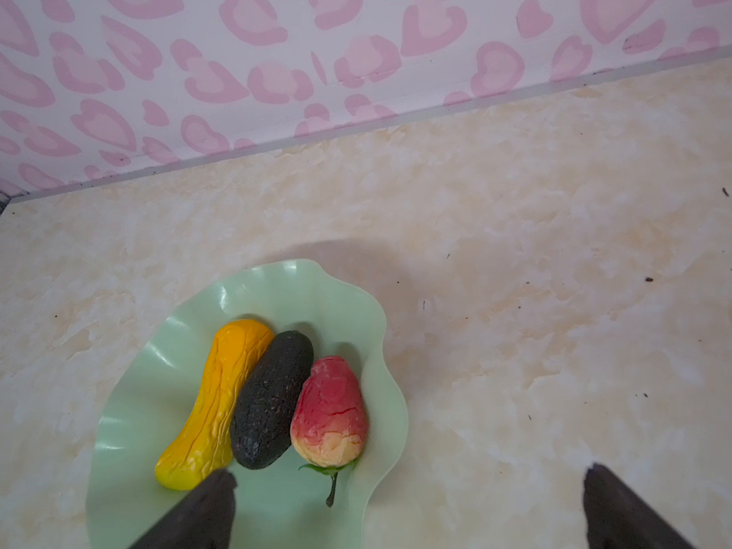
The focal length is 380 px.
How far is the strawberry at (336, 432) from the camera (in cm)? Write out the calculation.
True size ~ 5.0 cm
Edge pixels: (293, 417), (364, 442)
Size in pixels = sqrt((364 - 293)**2 + (442 - 417)**2) = 75 px
Distance = focal length * true size / size in pixels = 380 * 5.0 / 75 = 25.3 cm
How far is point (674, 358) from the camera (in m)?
0.257
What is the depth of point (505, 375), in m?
0.279
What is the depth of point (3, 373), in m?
0.415
